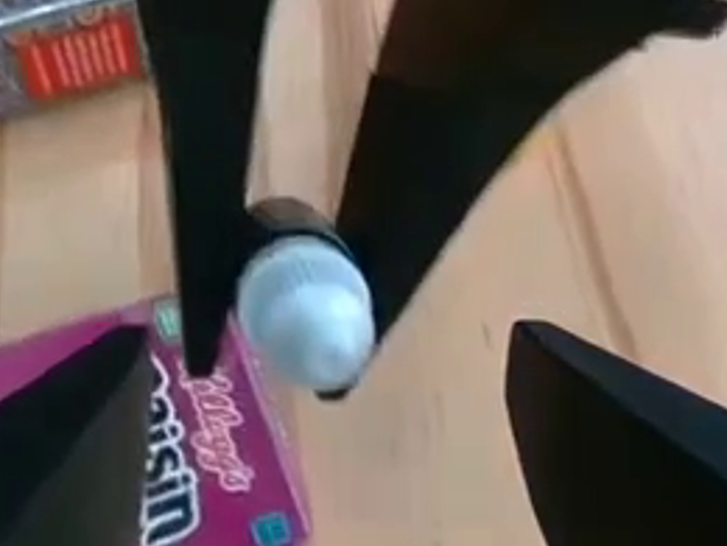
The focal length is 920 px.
Estimate the camera's range to the white cap.
a) 11.6 cm
b) 23.1 cm
a
To grasp the white cap, what opening width is needed?
a) 3.1 cm
b) 1.7 cm
b
